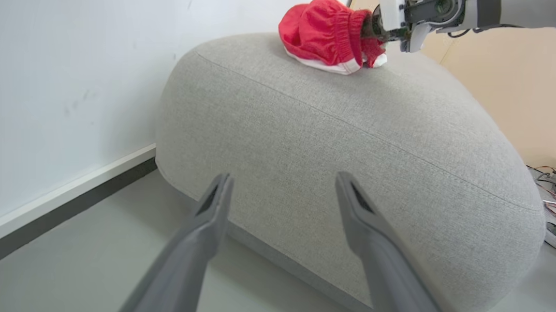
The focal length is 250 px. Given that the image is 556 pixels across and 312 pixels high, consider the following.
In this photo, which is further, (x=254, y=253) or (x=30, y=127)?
(x=254, y=253)

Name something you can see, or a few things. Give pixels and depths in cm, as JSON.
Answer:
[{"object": "seat", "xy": [361, 144], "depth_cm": 29.1}, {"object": "red garment", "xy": [321, 33], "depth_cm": 33.3}, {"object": "wall", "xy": [49, 66], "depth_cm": 31.5}]

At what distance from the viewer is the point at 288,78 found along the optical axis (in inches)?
13.08

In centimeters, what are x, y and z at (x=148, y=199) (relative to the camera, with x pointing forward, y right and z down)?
(51.7, -26.7, 9.1)

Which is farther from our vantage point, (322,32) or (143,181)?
(143,181)

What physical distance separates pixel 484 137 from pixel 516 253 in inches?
5.63

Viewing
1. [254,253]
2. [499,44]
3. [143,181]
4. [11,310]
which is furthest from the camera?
[499,44]

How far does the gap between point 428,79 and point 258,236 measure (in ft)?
1.26

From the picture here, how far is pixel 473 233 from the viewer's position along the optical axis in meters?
0.26

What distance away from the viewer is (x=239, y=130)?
32.9cm

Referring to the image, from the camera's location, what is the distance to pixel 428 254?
280mm

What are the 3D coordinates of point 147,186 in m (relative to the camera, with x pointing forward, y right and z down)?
(0.542, -0.282, 0.067)

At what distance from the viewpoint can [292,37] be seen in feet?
1.16

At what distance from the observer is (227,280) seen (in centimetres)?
42.5

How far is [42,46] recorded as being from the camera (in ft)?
0.97

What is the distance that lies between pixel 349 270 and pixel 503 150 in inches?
10.03

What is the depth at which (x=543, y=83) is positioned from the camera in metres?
1.11
